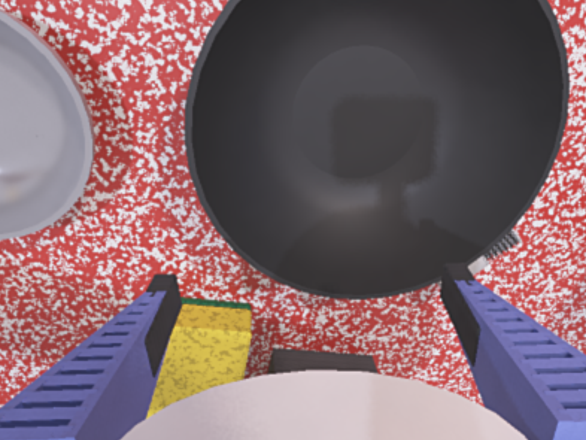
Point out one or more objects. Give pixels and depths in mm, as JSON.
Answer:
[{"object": "bowl", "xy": [376, 106], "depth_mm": 234}, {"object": "sponge", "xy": [203, 349], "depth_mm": 267}]

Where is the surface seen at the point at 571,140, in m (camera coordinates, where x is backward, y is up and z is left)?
(-0.257, 0.046, -0.164)

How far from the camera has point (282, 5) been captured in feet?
0.616

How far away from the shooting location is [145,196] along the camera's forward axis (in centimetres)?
25.1

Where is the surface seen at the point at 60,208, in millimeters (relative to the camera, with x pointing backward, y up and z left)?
(-214, 5, 110)

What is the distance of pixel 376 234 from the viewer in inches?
9.86

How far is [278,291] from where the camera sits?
0.289 m

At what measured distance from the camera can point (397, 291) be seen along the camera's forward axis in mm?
232

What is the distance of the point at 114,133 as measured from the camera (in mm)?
234

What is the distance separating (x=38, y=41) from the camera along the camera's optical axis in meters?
0.179

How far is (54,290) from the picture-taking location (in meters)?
0.275
